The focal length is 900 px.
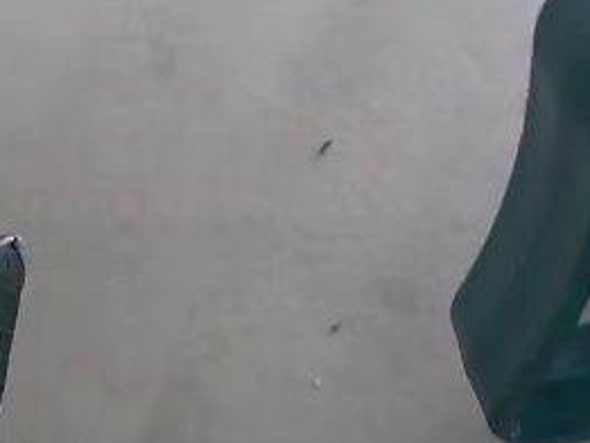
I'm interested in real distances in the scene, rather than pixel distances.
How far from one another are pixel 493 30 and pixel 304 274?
7.5cm

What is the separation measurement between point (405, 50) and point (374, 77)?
11 mm

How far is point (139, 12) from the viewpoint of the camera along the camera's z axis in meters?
0.191

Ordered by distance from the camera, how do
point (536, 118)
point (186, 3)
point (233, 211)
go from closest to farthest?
point (536, 118) < point (233, 211) < point (186, 3)

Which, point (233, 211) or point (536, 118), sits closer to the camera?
point (536, 118)

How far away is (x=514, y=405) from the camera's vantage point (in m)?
0.098

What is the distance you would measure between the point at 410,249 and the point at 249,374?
35 mm

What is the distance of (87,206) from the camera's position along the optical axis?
15.6 centimetres

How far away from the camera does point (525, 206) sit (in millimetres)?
87

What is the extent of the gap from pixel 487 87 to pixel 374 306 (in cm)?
5.8

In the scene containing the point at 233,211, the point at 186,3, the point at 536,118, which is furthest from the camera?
the point at 186,3

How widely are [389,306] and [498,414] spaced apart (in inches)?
1.79

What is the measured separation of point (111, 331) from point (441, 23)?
0.098 meters

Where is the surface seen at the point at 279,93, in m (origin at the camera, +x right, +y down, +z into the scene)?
(-0.003, -0.025, 0.175)

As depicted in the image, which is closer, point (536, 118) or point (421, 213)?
point (536, 118)

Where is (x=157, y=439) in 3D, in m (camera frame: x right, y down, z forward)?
(-0.020, 0.031, 0.129)

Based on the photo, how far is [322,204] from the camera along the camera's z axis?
0.157 m

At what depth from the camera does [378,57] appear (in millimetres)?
183

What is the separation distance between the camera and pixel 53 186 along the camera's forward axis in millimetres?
159

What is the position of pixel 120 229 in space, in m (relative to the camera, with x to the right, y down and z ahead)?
(-0.030, 0.001, 0.153)

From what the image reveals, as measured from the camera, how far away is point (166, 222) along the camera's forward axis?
0.154m

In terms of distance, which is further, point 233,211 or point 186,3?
point 186,3

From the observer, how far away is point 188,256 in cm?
15.0
